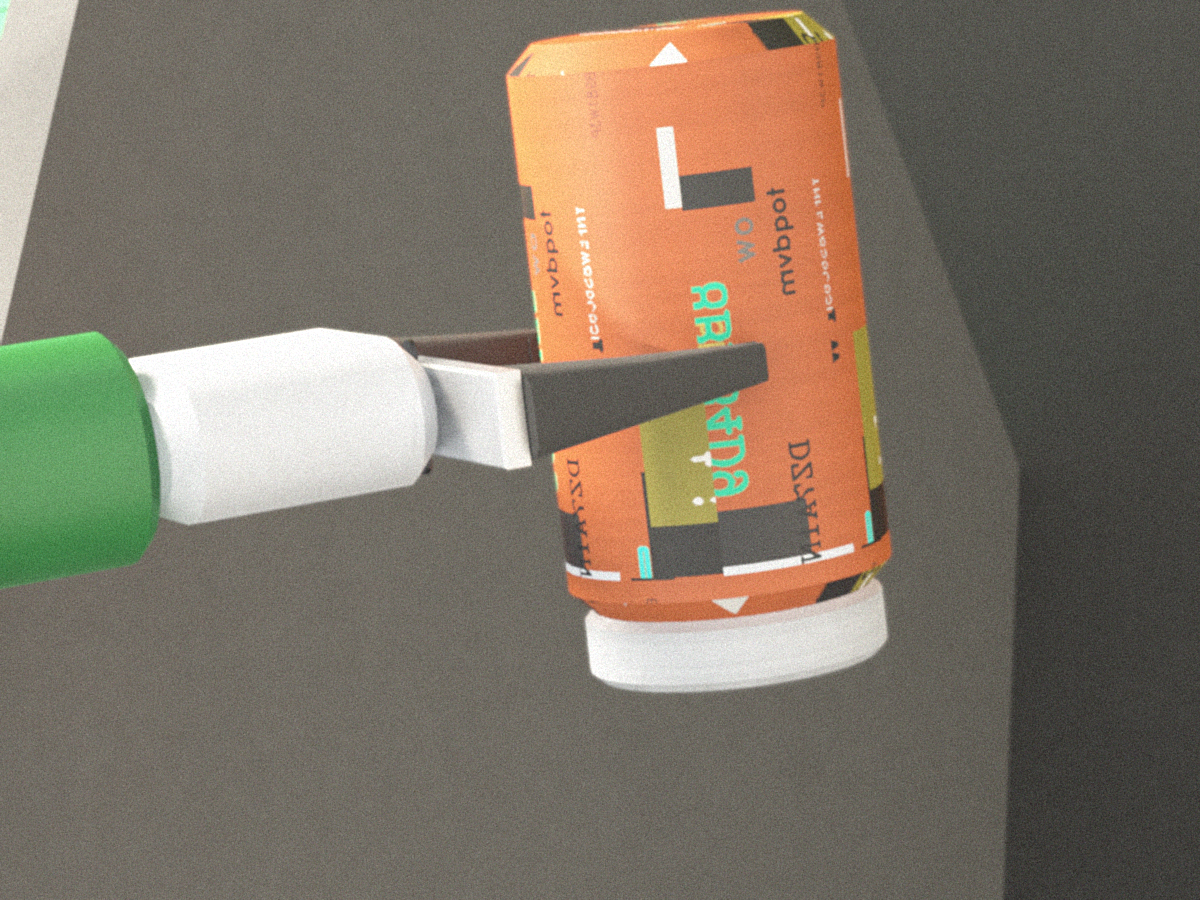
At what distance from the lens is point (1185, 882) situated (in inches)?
77.38

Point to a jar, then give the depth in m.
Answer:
(696, 250), 0.858 m

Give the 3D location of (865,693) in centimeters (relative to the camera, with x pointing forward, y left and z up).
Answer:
(177.7, -11.3, -10.3)

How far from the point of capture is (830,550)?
87.4 centimetres

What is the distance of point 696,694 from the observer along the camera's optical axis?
1.531 m

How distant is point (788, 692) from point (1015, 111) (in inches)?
28.16

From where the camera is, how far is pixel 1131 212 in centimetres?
222.6

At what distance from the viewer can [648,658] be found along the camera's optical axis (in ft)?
2.885

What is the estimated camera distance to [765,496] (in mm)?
866

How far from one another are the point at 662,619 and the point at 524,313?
0.518m

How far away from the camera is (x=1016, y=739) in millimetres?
2044

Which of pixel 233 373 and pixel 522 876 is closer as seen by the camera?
pixel 233 373

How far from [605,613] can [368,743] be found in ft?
1.068

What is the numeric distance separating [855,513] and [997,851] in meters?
1.134

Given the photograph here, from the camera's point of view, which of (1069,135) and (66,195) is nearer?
(66,195)

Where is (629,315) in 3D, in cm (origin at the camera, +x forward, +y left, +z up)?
(86.4, -0.6, 2.8)

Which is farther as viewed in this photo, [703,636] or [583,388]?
[703,636]

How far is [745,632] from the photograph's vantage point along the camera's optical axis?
872mm
